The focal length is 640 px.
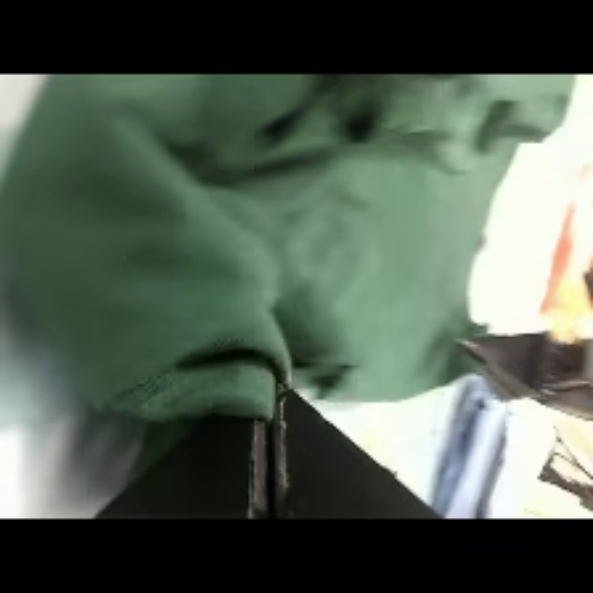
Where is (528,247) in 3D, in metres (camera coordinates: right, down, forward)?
(0.336, -0.079, 0.849)

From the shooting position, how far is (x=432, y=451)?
0.677 metres

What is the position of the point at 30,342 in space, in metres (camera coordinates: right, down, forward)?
(-0.068, 0.010, 0.176)

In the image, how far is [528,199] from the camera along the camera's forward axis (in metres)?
0.768

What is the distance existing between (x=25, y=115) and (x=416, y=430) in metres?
0.504

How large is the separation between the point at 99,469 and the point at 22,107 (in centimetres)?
12.1

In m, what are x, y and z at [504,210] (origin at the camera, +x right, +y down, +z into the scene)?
(0.238, -0.101, 0.664)

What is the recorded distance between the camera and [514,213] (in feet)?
2.343

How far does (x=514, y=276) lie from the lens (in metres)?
0.811

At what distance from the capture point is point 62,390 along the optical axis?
0.192 m

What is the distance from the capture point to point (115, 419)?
216mm

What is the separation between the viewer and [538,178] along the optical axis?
79.5cm

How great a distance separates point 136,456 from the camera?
0.231m

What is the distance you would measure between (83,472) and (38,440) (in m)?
0.027

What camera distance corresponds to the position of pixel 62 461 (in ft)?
0.656
